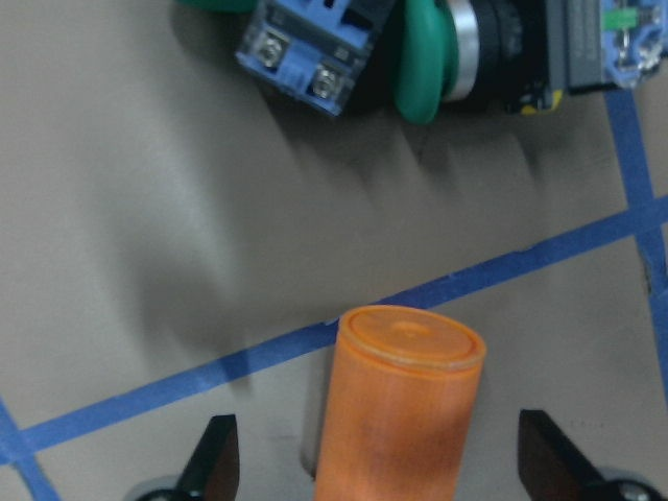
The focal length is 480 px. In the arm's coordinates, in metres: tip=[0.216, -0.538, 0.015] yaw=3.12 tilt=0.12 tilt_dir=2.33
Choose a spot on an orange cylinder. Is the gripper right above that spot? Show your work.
Orange cylinder: at (401, 407)
Where the gripper would land: (374, 425)
Gap right in the picture ≈ 0.005 m
Gap up in the picture ≈ 0.017 m
Picture right, in the arm's axes = (cos(yaw), sin(yaw)) = (cos(3.12), sin(3.12)) = (-1.000, 0.022)
Picture up, in the arm's axes = (-sin(yaw), cos(yaw)) = (-0.022, -1.000)
Move = gap right × picture right + gap up × picture up = 0.005 × (-1.000, 0.022) + 0.017 × (-0.022, -1.000) = (-0.005, -0.017) m
Target = tip + move = (0.216, -0.538) + (-0.005, -0.017) = (0.211, -0.555) m
Length of the move = √((-0.005)² + (-0.017)²) = 0.018 m
Lined up (within 0.02 m)? 0.018 < 0.02, so yes
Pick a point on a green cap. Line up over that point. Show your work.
Green cap: at (423, 56)
Where the gripper would land: (374, 425)
Gap right in the picture ≈ 0.012 m
Gap up in the picture ≈ 0.113 m
Picture right, in the arm's axes = (cos(yaw), sin(yaw)) = (cos(3.12), sin(3.12)) = (-1.000, 0.022)
Picture up, in the arm's axes = (-sin(yaw), cos(yaw)) = (-0.022, -1.000)
Move = gap right × picture right + gap up × picture up = 0.012 × (-1.000, 0.022) + 0.113 × (-0.022, -1.000) = (-0.014, -0.113) m
Target = tip + move = (0.216, -0.538) + (-0.014, -0.113) = (0.202, -0.651) m
Length of the move = √((-0.014)² + (-0.113)²) = 0.114 m
Lined up to begin with (within 0.02 m)? 0.114 ≥ 0.02, so no
